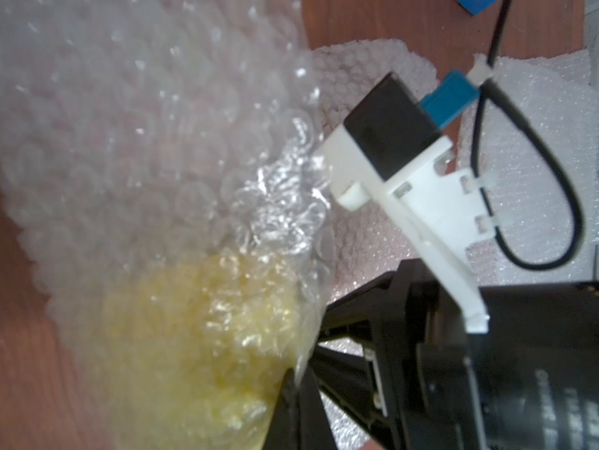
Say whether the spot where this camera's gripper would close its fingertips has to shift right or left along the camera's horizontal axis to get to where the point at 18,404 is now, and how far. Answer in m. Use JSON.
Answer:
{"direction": "left", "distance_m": 0.130}

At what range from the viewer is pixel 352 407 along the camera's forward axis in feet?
0.434

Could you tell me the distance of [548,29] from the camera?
1.059 ft

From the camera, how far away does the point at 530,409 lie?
8.1 centimetres

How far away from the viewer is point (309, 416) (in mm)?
68

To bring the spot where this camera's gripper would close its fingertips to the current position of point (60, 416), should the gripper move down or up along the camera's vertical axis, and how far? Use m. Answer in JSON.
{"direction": "down", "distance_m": 0.035}

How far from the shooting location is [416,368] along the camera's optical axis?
105 mm

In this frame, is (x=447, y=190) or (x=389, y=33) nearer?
(x=447, y=190)

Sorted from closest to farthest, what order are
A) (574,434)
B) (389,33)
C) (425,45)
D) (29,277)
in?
(574,434)
(29,277)
(389,33)
(425,45)

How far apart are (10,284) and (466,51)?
1.215 ft

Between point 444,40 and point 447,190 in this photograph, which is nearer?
point 447,190

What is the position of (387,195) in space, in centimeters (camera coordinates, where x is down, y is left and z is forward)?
(-1.0, -3.3, 9.5)

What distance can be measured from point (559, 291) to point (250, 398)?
0.417 ft

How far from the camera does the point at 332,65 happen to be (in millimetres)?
173

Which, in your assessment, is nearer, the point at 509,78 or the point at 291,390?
the point at 291,390

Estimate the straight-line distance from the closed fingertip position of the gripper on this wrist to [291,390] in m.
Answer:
0.017

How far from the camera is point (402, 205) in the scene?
0.310 feet

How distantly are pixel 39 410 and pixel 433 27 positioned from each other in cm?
35.9

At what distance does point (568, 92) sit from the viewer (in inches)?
13.97

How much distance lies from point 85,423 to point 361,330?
14.7cm

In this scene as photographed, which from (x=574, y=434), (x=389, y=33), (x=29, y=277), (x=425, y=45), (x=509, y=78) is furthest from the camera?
(x=509, y=78)

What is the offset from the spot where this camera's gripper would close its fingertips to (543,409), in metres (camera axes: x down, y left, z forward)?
(0.004, -0.079, -0.015)

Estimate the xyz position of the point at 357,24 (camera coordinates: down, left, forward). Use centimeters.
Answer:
(-13.4, -4.1, 18.1)

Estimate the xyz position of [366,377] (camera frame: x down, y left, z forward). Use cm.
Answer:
(7.9, -3.7, 13.7)

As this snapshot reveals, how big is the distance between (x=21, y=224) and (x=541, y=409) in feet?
0.672

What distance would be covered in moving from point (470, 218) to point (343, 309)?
2.80 inches

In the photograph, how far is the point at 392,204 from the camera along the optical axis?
95 millimetres
